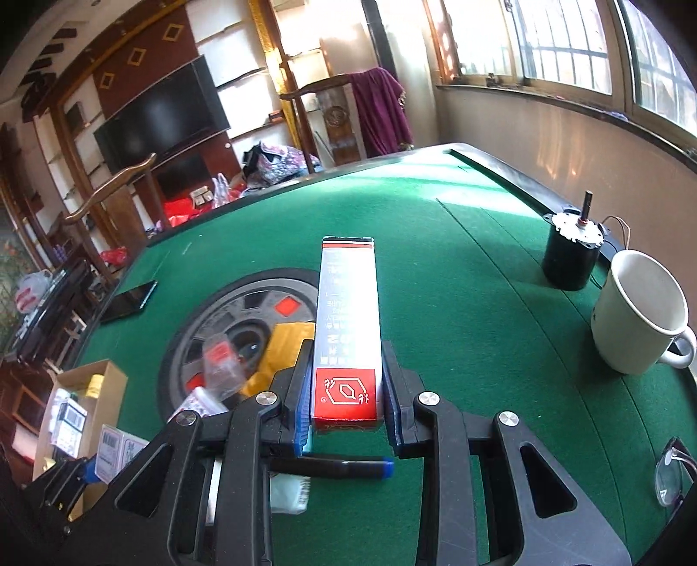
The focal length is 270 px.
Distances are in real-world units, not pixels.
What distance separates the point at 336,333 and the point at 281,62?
210.9 centimetres

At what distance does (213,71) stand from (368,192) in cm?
201.4

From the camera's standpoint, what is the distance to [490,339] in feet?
0.610

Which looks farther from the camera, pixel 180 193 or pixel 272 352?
pixel 180 193

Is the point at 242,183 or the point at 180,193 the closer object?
the point at 242,183

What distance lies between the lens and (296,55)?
4.489 ft

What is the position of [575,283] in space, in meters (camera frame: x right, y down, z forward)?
(0.218, -0.001, 0.185)

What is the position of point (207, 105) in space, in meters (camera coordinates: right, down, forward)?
(-1.008, -1.310, 1.448)

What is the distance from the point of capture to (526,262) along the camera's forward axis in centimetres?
23.1

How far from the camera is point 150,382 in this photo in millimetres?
232

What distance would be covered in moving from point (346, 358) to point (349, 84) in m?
1.183

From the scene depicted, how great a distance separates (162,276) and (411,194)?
460 mm

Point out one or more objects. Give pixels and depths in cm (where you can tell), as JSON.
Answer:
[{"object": "long red-and-white carton", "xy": [348, 322], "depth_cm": 11.3}, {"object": "white mug", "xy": [641, 313]}]

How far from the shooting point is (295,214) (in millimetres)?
437

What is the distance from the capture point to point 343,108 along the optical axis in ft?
3.172

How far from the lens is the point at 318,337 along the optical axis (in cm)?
10.9

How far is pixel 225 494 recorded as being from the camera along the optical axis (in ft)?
0.133

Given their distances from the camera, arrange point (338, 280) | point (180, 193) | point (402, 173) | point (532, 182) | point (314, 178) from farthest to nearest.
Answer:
point (180, 193) > point (314, 178) > point (402, 173) > point (532, 182) > point (338, 280)
